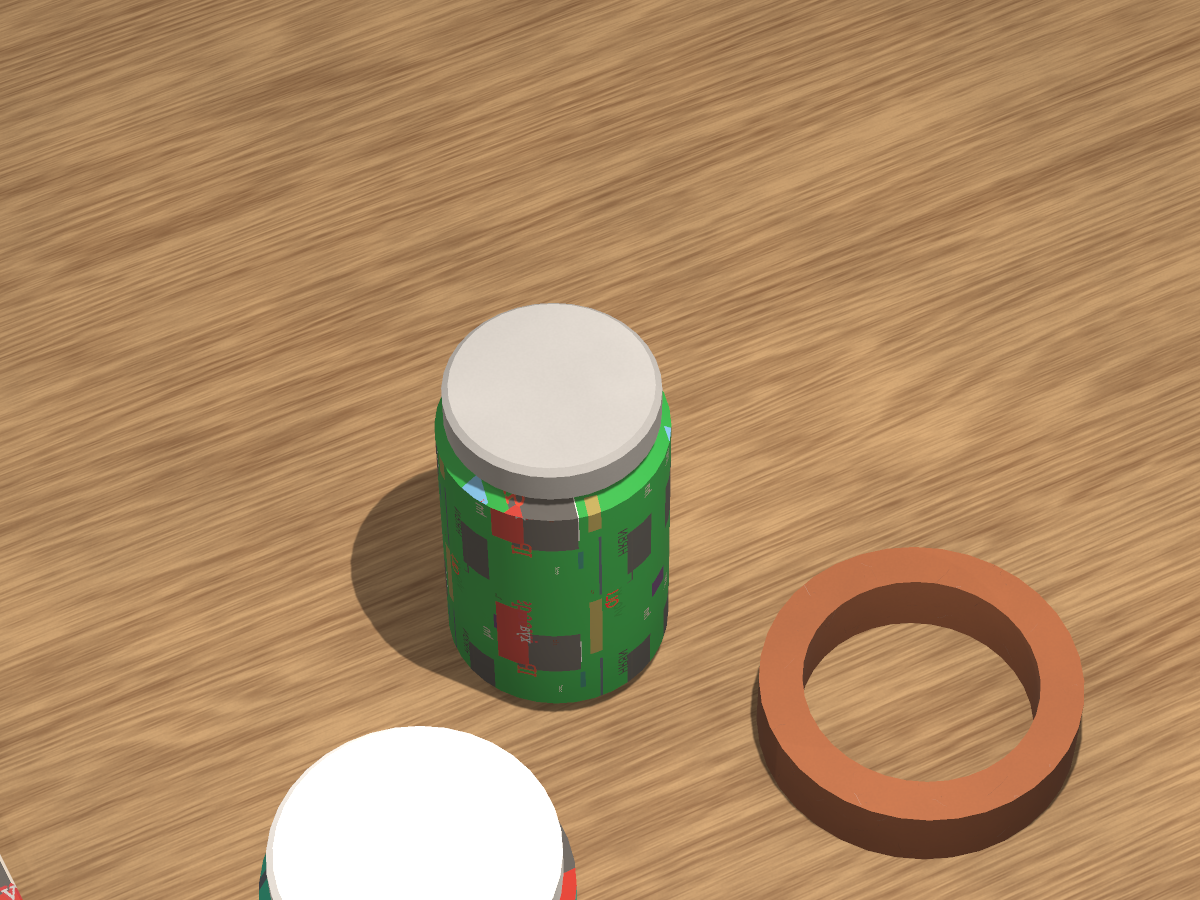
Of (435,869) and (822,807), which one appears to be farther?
(822,807)

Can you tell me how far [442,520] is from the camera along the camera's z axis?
107.4 cm

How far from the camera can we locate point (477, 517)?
3.409 feet

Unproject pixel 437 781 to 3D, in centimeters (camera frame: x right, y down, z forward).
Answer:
(-4.5, 9.2, 94.4)

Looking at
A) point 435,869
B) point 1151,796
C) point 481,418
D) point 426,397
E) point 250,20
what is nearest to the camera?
point 435,869

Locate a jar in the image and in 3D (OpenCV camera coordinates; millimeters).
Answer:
(555,501), at (-13, 15, 1026)

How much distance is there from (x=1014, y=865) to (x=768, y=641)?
0.347 feet

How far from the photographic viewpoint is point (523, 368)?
1.04 m

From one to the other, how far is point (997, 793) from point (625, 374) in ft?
0.58

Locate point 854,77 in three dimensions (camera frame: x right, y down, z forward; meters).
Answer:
(0.095, -0.140, 1.281)

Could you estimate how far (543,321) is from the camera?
1047 mm

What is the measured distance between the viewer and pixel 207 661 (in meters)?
1.13

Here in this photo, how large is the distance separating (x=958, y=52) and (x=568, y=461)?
345 millimetres

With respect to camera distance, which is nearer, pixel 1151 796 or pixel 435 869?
pixel 435 869

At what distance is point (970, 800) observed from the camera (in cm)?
106.4

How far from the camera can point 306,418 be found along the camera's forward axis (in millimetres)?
1186

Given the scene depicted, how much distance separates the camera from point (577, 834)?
3.560 feet

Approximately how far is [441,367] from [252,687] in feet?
0.48
